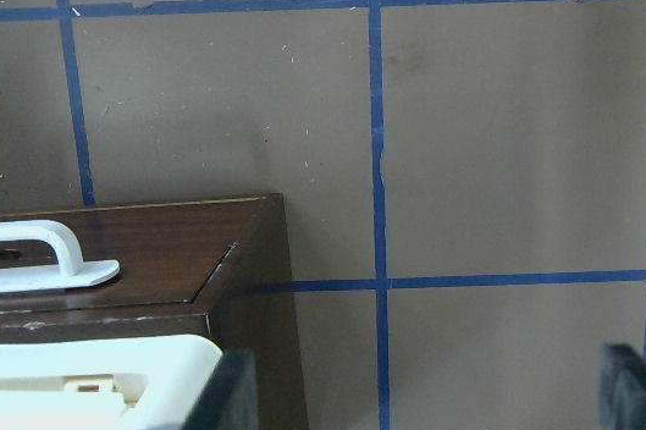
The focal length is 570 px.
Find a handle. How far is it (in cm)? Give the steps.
Position in the image: (51, 231)
Opposite edges: (3, 222), (82, 259)
Span in pixels = √((82 − 3)² + (259 − 222)²) = 87 px
True span ≈ 5.5 cm
Depth = focal length × true span / span in pixels = 570 × 5.5 / 87 = 36.0 cm
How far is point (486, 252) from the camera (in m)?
0.487
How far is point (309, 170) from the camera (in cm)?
47.1
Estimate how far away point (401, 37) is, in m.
0.448
